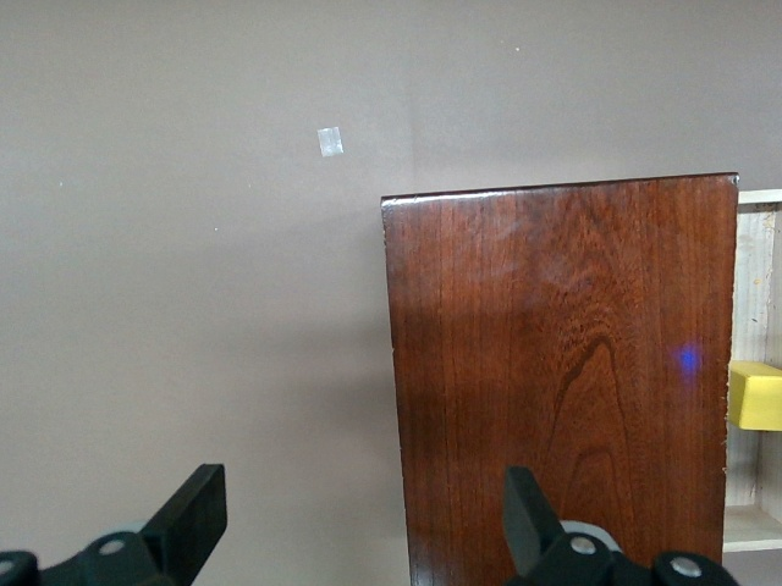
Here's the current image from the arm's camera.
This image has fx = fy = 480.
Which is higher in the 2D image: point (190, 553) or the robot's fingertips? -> In the 2D image, the robot's fingertips appear higher than point (190, 553).
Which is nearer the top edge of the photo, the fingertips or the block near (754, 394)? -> The block near (754, 394) is nearer the top of the photo than the fingertips.
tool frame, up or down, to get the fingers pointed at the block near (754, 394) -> It's down in the gripper's frame.
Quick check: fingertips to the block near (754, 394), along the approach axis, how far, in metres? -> Looks like 0.24 metres.
